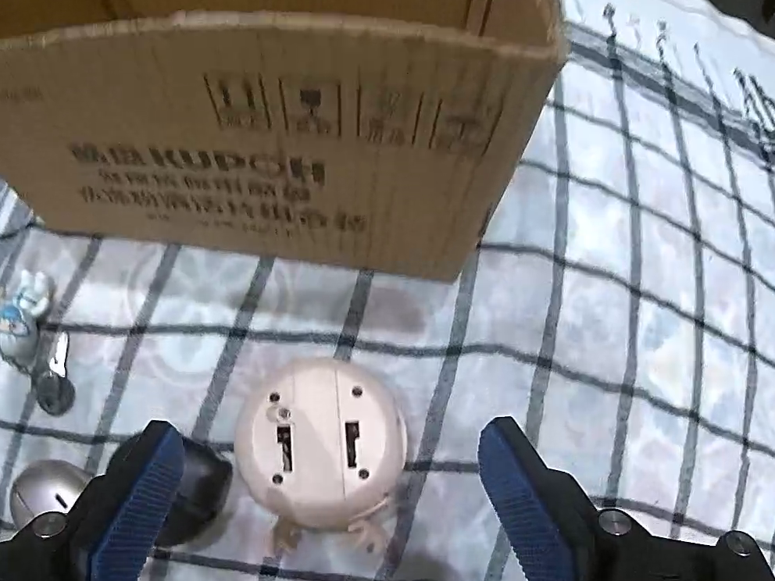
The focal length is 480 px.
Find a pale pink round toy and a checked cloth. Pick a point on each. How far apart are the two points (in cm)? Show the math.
Pale pink round toy: at (323, 457), depth ~ 17.9 cm
Checked cloth: at (674, 246), depth ~ 24.0 cm
Difference in the image plane ~ 23.4 cm
Depth difference = 24.0 - 17.9 = 6.1 cm
Total distance = sqrt(difference in the image plane**2 + depth difference**2) = sqrt(23.4**2 + 6.1**2) = 24.2 cm
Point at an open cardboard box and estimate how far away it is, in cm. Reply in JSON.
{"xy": [244, 137], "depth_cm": 14.4}
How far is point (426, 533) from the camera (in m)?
0.197
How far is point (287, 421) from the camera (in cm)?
18.5
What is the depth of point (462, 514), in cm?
19.9
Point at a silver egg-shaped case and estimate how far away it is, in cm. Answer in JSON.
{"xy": [41, 500], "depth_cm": 17.9}
